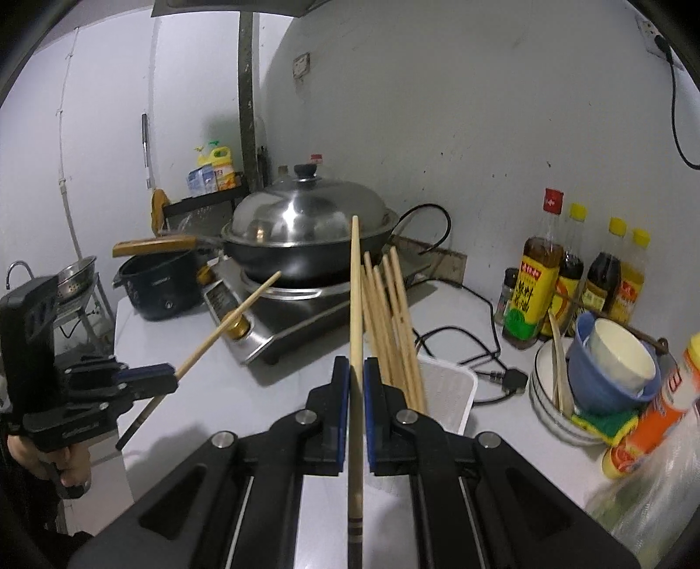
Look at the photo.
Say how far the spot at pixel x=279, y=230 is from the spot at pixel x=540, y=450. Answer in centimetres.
46 centimetres
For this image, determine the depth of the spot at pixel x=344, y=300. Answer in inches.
16 inches
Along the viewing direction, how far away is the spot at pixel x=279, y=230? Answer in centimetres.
37 centimetres
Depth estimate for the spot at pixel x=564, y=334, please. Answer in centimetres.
37 centimetres
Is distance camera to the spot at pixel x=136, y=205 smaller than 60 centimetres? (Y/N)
N
